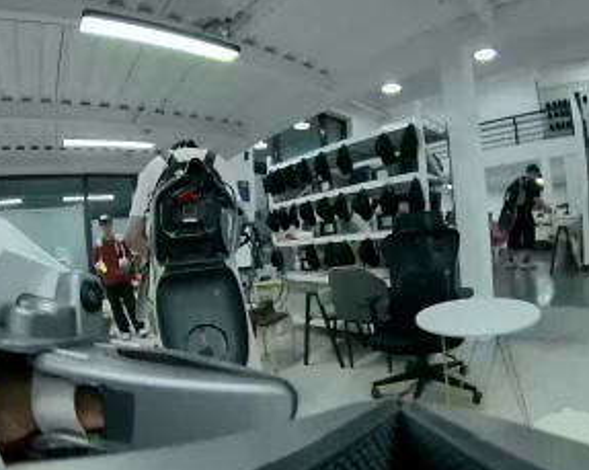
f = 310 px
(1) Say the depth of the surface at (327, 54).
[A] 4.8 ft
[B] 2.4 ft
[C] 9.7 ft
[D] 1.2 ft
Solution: C
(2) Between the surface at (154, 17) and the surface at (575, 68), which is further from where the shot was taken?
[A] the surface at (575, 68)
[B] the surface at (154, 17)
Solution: A
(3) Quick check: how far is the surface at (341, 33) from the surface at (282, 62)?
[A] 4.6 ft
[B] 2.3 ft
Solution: B
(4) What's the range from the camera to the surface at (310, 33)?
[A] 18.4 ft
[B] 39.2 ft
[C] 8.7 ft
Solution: C
